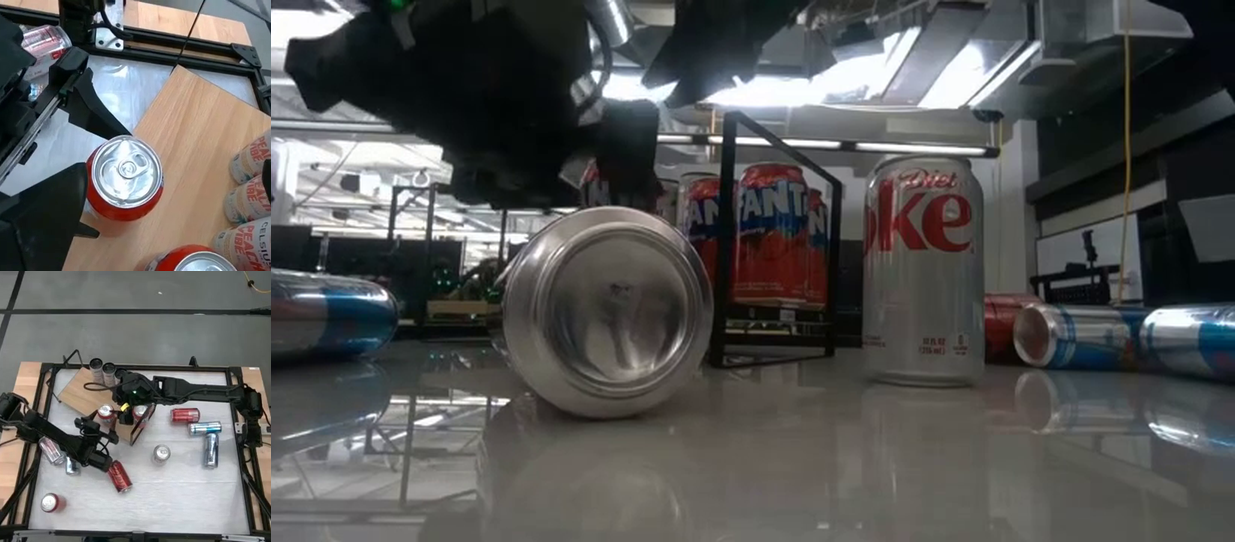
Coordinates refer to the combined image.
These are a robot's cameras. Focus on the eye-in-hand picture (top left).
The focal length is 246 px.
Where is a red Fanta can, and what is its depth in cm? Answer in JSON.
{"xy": [125, 177], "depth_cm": 17.6}
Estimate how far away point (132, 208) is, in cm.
17.1
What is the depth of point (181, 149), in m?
0.340
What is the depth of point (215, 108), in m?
0.401
